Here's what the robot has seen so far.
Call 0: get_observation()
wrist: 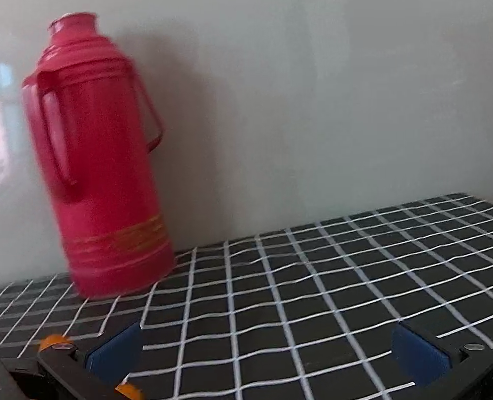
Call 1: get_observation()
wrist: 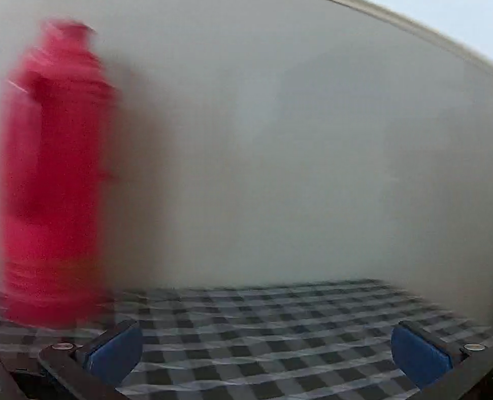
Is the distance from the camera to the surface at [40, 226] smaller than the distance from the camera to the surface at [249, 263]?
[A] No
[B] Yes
[B] Yes
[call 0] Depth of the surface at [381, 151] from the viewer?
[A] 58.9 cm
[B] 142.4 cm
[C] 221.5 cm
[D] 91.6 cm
[A] 58.9 cm
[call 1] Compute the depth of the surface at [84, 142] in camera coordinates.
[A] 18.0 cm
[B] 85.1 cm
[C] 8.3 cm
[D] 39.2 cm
[D] 39.2 cm
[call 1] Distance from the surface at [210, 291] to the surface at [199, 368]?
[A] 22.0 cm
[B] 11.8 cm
[A] 22.0 cm
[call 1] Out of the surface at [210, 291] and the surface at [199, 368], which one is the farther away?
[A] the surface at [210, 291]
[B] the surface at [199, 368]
[A] the surface at [210, 291]
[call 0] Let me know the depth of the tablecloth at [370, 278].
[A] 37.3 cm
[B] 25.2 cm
[A] 37.3 cm
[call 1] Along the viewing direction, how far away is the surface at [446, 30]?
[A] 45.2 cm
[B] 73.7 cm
[B] 73.7 cm
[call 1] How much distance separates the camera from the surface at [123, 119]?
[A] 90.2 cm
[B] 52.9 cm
[B] 52.9 cm
